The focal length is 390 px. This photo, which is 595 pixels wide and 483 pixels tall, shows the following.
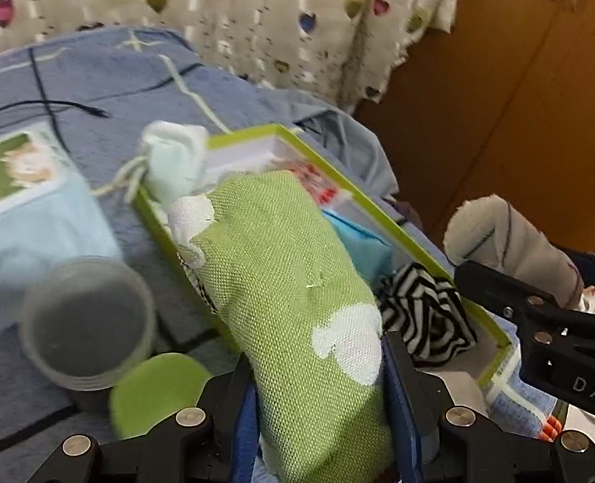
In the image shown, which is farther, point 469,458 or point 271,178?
point 271,178

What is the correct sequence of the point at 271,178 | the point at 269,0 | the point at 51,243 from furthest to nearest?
the point at 269,0 → the point at 51,243 → the point at 271,178

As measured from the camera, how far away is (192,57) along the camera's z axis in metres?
0.493

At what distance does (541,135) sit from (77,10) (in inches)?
37.77

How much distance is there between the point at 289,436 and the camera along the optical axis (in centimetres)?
8.7

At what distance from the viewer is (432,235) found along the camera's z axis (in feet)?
3.594

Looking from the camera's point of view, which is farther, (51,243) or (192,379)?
(51,243)

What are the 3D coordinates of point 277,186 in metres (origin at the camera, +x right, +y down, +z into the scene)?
(-0.006, -0.018, 0.122)

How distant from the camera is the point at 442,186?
1.008 metres

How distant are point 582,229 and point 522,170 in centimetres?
21.0

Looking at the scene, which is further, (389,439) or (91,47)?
(91,47)

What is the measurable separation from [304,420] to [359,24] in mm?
962

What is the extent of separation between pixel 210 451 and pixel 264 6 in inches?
32.54

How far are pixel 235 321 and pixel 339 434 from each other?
40mm

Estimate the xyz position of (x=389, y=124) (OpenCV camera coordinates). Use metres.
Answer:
(0.262, -0.340, 1.060)

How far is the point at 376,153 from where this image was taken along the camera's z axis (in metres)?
0.786

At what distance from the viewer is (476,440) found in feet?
0.215

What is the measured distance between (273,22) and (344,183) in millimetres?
594

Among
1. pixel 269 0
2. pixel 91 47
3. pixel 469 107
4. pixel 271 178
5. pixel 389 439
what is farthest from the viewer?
pixel 469 107

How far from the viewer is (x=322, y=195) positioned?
311 millimetres

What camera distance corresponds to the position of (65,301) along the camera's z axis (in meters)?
0.162

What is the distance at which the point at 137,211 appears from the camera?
0.941 ft

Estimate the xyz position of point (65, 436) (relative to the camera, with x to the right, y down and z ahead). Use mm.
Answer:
(-130, 106, 165)
